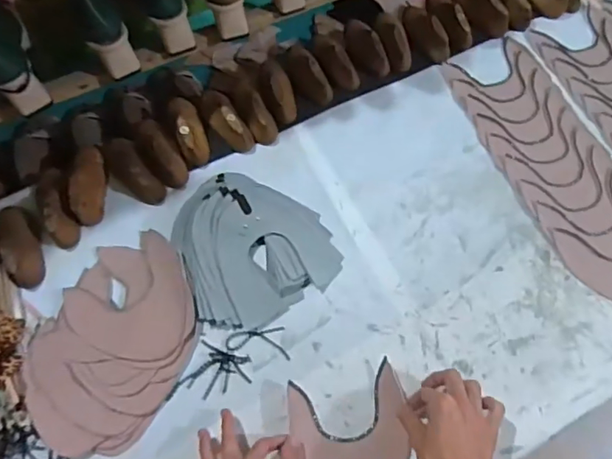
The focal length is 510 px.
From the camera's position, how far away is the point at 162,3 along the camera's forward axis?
2.407ft

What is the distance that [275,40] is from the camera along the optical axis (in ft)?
3.682

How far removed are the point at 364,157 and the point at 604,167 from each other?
379 mm

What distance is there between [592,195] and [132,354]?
2.302ft

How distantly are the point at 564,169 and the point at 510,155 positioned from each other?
0.279 feet

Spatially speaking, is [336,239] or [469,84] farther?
[469,84]

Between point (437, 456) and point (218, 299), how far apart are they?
0.341 m

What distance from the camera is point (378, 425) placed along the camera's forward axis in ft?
2.119

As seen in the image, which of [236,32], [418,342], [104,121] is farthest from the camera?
[104,121]

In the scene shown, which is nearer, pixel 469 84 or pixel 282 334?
pixel 282 334

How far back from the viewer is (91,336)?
0.729 meters

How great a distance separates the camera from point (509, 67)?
2.811ft

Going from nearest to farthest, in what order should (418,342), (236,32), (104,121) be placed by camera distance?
(418,342), (236,32), (104,121)

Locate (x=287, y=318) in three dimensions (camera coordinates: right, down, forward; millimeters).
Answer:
(-23, 122, 719)

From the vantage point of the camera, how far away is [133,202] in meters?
0.817

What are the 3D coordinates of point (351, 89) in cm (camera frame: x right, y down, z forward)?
(7.9, -24.2, 85.5)

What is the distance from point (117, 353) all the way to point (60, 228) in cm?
21.2

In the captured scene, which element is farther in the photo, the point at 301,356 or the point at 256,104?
the point at 256,104

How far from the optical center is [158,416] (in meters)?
0.688

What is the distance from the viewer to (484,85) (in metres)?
0.846

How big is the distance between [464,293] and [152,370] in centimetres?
43.3

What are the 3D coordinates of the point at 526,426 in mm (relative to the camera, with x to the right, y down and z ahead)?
(274, 245, 631)

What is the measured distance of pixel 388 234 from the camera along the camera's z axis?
29.65 inches
